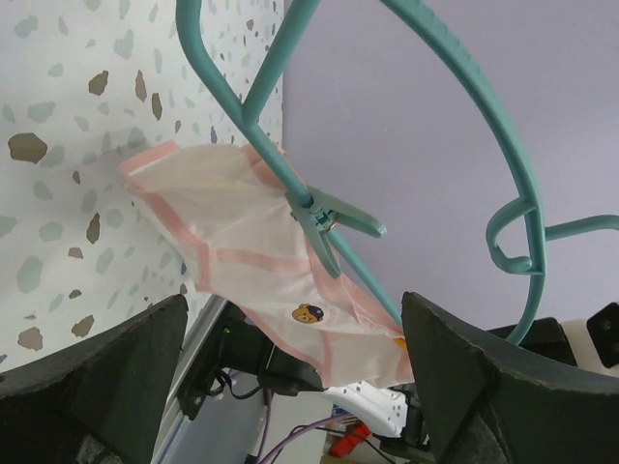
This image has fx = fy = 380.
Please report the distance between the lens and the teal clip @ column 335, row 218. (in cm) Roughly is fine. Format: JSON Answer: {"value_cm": 16}
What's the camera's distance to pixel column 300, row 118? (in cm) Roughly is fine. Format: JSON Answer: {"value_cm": 61}
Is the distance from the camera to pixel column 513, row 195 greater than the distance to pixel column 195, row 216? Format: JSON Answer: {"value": true}
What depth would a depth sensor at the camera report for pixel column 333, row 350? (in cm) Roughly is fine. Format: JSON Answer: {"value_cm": 32}
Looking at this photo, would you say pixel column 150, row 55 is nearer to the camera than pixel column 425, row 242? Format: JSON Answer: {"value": true}
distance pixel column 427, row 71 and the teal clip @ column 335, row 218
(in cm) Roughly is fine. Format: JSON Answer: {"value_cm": 45}
